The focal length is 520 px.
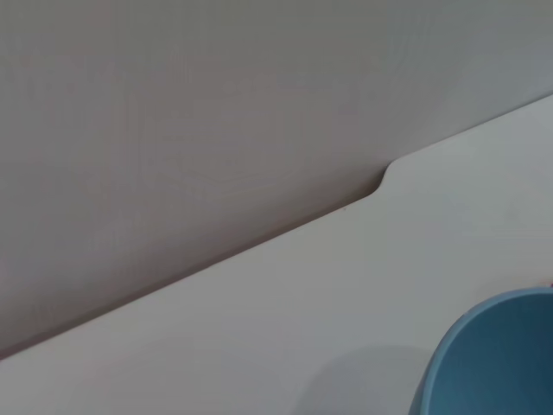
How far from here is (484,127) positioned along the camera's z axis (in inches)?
21.02

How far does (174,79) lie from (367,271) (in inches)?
7.63

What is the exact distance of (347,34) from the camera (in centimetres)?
33.4

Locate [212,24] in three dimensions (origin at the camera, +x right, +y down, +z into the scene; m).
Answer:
(-0.029, -0.094, 0.269)

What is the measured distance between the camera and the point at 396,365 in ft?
1.069

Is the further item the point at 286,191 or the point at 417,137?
the point at 417,137

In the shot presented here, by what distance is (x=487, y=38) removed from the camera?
1.444 feet

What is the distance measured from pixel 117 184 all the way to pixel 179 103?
0.058 m

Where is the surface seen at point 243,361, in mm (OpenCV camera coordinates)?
(-16, 91, 316)

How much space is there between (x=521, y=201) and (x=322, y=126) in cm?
19.9

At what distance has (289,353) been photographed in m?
0.324

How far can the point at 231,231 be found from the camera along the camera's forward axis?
395 millimetres

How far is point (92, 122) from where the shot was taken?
264mm

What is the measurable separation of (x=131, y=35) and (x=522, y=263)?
32.1cm

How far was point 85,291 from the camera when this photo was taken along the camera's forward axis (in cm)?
34.1

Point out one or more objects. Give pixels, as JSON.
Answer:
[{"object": "bowl", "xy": [492, 362]}]

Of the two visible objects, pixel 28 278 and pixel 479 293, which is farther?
pixel 479 293
